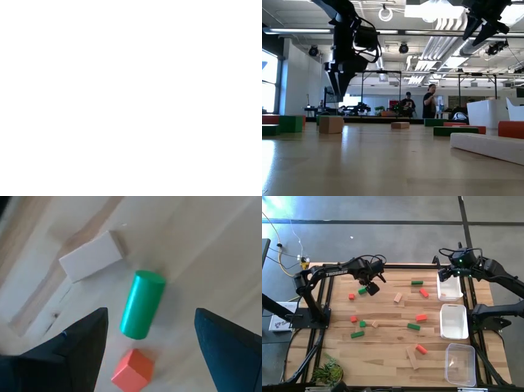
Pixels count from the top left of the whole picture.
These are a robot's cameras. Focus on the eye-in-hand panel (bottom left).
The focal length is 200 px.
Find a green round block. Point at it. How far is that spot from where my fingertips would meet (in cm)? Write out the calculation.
Where the fingertips would meet: at (155, 318), depth ≈ 11.0 cm
Green round block: at (143, 305), depth ≈ 18.2 cm
Ahead = object depth - fingertip depth = 18.2 - 11.0 = 7.2 cm
Right of the fingertips ≈ -0.4 cm
Down from the fingertips ≈ 0.1 cm
Distance = √(ahead² + right² + down²) = √(7.2² + (-0.4)² + 0.1²) = 7.2 cm
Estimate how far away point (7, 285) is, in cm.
24.4
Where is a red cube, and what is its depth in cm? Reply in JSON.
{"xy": [132, 370], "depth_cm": 21.2}
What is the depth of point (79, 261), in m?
0.196
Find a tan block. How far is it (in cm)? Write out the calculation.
Position in the image: (93, 258)
Edge pixels: (85, 243), (98, 270)
Apparent size = √((98 - 85)² + (270 - 243)²) = 30 px
True size ≈ 2.9 cm
Distance = focal length × true size / apparent size = 200 × 2.9 / 30 = 19.3 cm
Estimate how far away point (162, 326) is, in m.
0.214
